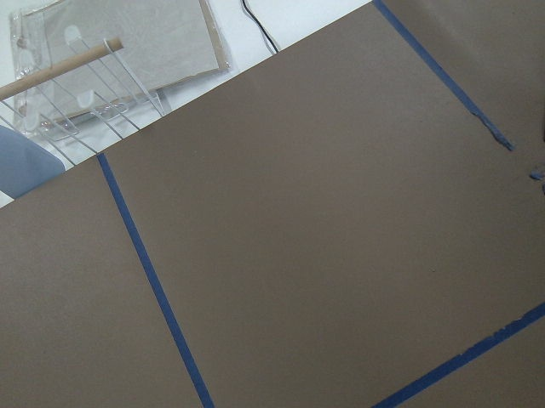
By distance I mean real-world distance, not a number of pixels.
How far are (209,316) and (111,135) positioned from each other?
1.114ft

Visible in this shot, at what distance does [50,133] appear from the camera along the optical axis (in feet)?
1.940

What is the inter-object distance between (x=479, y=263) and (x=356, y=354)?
0.152 meters

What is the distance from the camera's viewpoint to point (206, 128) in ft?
1.593

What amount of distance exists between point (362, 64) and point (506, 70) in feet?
0.536

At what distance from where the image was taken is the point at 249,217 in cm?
44.3

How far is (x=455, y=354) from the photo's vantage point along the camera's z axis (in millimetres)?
372

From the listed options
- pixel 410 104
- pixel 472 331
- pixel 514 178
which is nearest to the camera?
pixel 472 331

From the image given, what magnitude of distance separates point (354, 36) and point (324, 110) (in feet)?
0.362

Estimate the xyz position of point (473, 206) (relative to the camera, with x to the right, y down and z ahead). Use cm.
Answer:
(20.9, 0.0, 41.2)

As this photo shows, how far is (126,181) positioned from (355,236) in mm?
278

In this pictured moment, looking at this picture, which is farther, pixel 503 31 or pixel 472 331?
pixel 503 31

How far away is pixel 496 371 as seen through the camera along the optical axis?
0.362 metres

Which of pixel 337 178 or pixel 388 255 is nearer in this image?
pixel 388 255

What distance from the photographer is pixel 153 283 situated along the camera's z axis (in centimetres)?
43.4

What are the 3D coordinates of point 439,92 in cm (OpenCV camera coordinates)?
(19.3, -13.2, 45.8)

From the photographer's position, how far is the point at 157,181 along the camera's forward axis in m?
0.473

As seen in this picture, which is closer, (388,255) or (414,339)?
(414,339)

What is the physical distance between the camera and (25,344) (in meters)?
0.432

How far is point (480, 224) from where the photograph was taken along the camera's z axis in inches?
15.97

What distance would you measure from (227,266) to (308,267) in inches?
3.44

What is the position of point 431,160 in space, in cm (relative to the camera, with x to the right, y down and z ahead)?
(17.3, -5.1, 43.4)

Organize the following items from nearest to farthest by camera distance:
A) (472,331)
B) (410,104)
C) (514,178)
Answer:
(472,331), (514,178), (410,104)
